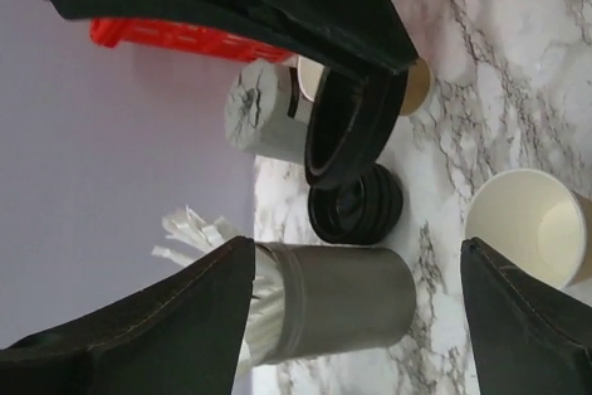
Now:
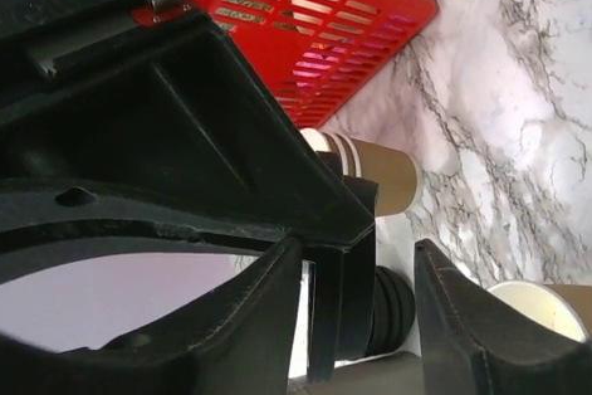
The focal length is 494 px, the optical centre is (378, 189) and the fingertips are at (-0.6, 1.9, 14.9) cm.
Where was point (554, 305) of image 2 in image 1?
[557, 194]
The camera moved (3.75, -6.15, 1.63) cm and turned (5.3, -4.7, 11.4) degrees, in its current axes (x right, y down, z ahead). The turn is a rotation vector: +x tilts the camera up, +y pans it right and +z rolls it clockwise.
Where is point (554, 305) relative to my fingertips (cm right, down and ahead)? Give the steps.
Match in image 1: (557, 194)
Lens distortion: small
With the camera's turn undone = (557, 194) rotated by (-5.3, 4.7, -11.4) degrees = (606, 200)
Disparity in y = 200 - 305 = -105 px
Pixels from centre = 200 - 189 = 11 px
Depth = (focal length * move down - pixels from centre * move ahead) / disparity = (494 * (-6.15) - 11 * 1.63) / (-105) = (-3038.1 - 17.93) / (-105) = -3056.03 / (-105) = 29.1 cm
Right of the camera = (x - centre x) * depth / focal length = (554 - 378) * 29.1 / 494 = 10.4 cm
Down from the camera = (y - centre y) * depth / focal length = (305 - 189) * 29.1 / 494 = 6.8 cm
From the fingertips = (right, down, depth) - fingertips = (10.4, 6.8, 29.1) - (-0.6, 1.9, 14.9) = (11.0, 4.9, 14.2) cm
Would closing now pinch that exact spot? no
